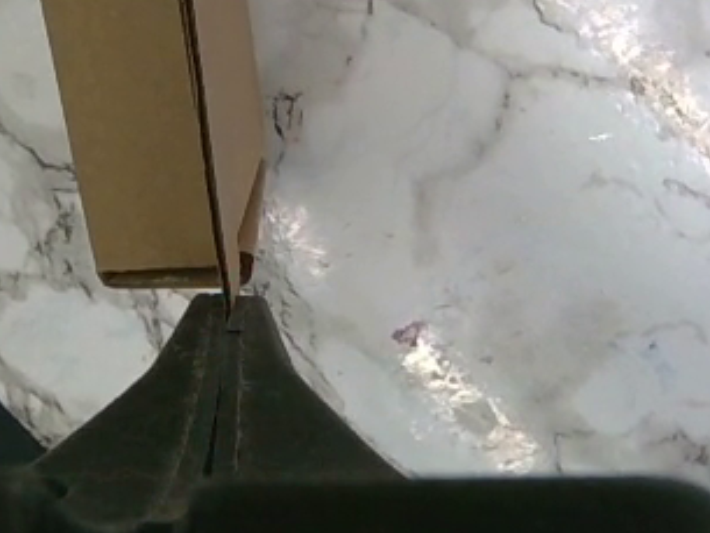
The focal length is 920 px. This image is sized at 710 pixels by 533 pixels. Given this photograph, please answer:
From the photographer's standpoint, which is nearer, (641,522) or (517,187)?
(641,522)

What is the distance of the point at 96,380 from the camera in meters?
0.264

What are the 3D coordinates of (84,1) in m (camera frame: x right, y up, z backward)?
(-0.043, 0.042, -0.139)

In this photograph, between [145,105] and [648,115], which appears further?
[648,115]

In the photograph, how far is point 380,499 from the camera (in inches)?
1.37

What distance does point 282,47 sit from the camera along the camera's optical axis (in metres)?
0.231

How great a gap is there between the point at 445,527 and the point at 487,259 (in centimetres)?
21.6

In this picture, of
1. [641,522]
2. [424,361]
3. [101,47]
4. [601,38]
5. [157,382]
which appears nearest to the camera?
[641,522]

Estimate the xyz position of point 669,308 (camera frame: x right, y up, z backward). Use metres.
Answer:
(0.082, -0.010, -0.250)

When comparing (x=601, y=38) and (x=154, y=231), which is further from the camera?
(x=601, y=38)

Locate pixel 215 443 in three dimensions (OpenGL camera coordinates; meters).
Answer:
(-0.014, -0.018, -0.093)

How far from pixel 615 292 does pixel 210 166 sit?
13.9cm

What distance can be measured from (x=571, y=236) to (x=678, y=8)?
62 millimetres

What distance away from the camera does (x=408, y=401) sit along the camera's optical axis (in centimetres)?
26.2

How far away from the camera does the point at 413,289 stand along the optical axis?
25.1cm

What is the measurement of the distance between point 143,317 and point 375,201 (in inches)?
2.92

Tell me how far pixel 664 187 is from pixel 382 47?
8.0 cm

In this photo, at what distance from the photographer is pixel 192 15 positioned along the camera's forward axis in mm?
140

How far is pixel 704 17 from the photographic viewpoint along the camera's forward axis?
22.6 cm

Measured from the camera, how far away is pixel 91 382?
265mm

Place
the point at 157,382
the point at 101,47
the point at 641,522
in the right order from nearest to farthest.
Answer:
the point at 641,522 → the point at 157,382 → the point at 101,47

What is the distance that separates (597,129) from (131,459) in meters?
0.181

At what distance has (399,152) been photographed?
0.785 feet
